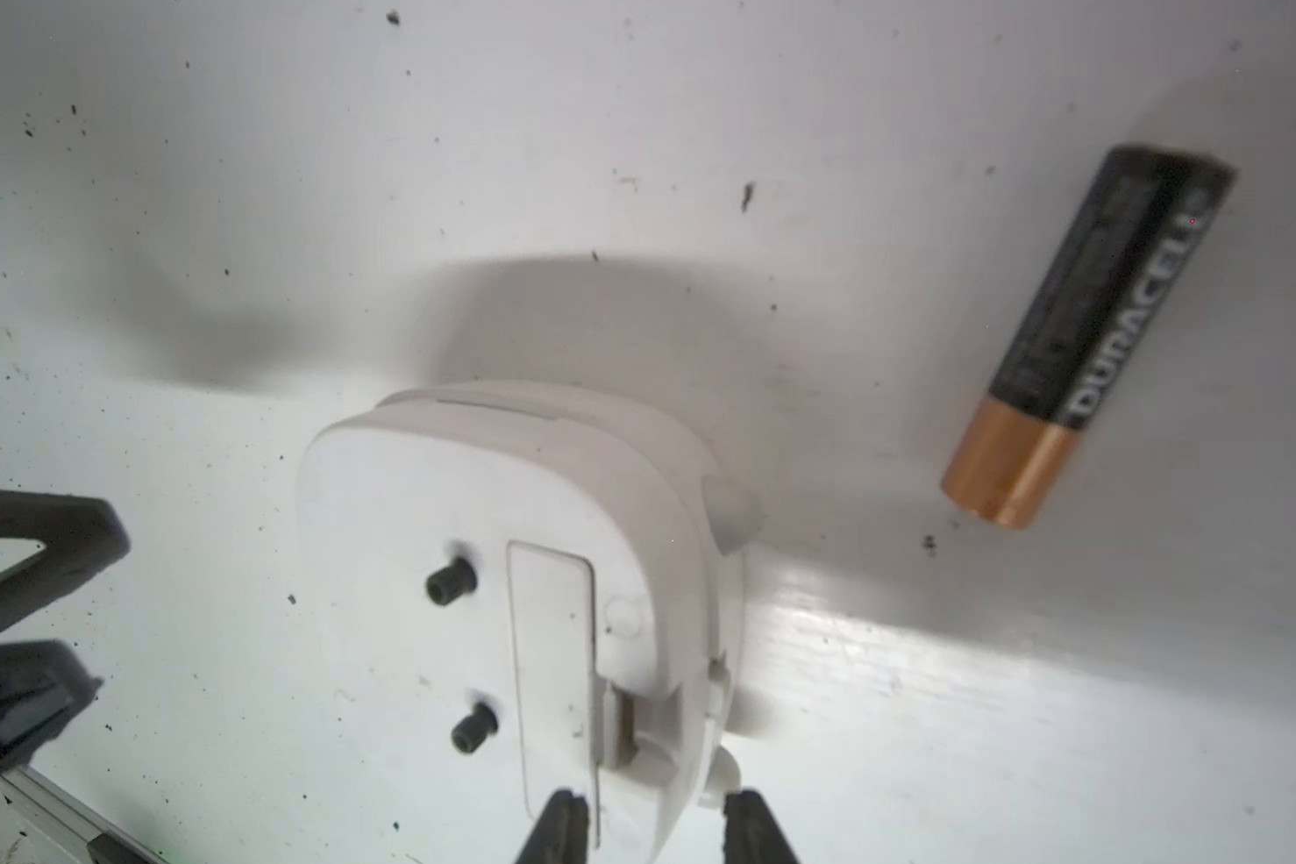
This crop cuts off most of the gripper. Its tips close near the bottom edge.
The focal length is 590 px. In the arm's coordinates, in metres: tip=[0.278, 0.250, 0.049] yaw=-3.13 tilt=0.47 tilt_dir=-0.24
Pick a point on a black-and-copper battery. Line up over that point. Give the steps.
Black-and-copper battery: pixel (1156, 196)
Where the gripper would land: (667, 786)
Error right in the image ≈ 0.051 m
Error up in the image ≈ 0.086 m
Image right, in the arm's axes = (cos(yaw), sin(yaw)) = (cos(-3.13), sin(-3.13)) = (-1.000, -0.012)
Image up, in the arm's axes = (-sin(yaw), cos(yaw)) = (0.012, -1.000)
Move = error right · image right + error up · image up = 0.051 · (-1.000, -0.012) + 0.086 · (0.012, -1.000) = (-0.050, -0.087) m
Target = tip + move = (0.278, 0.250) + (-0.050, -0.087) = (0.228, 0.163) m
Length of the move = √((-0.050)² + (-0.087)²) = 0.100 m
Already lined up (within 0.02 m)? 0.100 ≥ 0.02, so no
